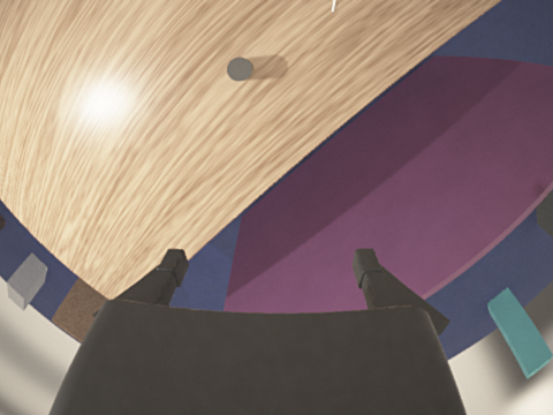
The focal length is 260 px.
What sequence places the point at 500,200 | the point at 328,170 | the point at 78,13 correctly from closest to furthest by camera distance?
the point at 78,13, the point at 500,200, the point at 328,170

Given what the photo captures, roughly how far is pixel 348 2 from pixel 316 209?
73.8 centimetres

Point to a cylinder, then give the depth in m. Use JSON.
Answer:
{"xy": [240, 69], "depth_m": 0.302}

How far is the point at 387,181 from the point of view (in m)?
0.732

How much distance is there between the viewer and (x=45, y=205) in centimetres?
44.3

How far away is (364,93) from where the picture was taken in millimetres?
348

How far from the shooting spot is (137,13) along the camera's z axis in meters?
0.276

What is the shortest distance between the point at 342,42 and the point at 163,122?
301 mm

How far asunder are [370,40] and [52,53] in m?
0.555

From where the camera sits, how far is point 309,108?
0.362 metres

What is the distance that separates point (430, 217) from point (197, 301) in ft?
6.282

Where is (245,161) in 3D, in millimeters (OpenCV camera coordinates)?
(-49, -73, 405)

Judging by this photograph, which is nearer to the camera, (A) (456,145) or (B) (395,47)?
(B) (395,47)

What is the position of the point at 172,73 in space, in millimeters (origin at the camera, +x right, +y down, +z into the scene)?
(-159, -202, 331)

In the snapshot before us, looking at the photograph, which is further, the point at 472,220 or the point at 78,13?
the point at 472,220

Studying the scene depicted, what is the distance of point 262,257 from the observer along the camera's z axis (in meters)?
1.009

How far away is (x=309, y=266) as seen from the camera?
0.749m

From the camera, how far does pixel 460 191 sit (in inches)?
19.27
